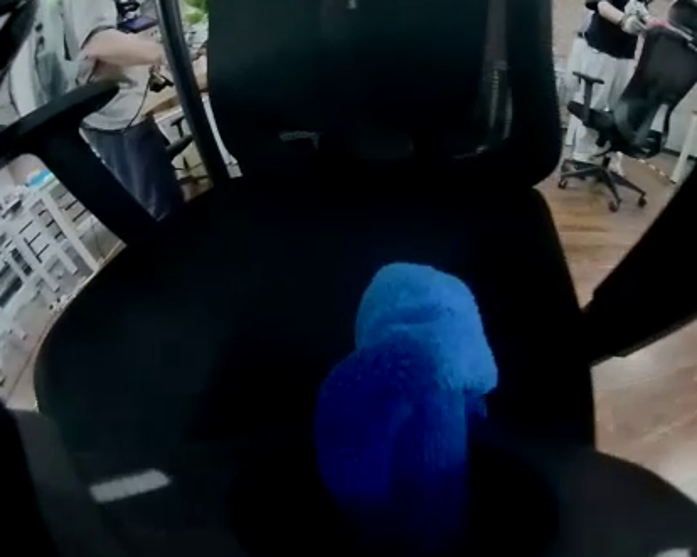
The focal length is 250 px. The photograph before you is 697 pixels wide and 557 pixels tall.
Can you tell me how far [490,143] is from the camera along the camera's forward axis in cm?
23.0

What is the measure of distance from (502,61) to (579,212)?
140.0cm

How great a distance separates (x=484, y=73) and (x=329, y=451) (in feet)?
1.00

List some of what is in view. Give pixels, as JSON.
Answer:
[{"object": "blue cloth", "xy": [406, 394]}]

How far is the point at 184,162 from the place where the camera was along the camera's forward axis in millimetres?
2232

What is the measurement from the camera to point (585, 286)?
28.04 inches

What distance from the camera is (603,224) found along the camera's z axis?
913 millimetres

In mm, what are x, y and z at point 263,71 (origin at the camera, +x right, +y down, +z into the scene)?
(-113, -247, 261)

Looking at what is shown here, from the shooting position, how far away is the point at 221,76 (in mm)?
288

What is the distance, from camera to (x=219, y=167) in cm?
54.3

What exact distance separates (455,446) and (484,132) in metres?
0.29

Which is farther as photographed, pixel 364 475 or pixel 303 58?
pixel 303 58

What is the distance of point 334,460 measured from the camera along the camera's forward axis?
2.54 inches

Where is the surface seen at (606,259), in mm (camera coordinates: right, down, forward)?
(1120, -90, 767)

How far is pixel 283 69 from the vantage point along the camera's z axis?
0.826 feet

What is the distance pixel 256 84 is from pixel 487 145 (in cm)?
28.9
